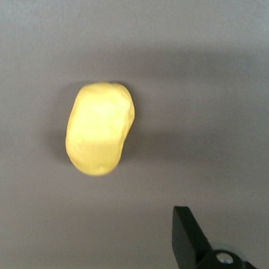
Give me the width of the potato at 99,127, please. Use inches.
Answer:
The width across the potato at 99,127 works out to 2.2 in.
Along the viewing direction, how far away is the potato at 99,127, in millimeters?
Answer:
From the viewpoint of this photo, the potato at 99,127 is 275 mm away.
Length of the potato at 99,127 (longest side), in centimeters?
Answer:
The span of the potato at 99,127 along its longest direction is 8.9 cm.
